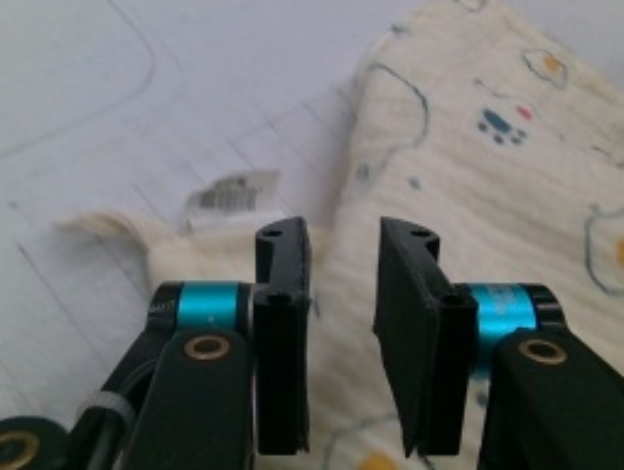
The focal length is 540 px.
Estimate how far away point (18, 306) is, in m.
0.142
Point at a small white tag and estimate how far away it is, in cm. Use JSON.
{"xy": [237, 203], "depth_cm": 18.0}
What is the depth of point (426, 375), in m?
0.077
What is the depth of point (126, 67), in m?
0.198
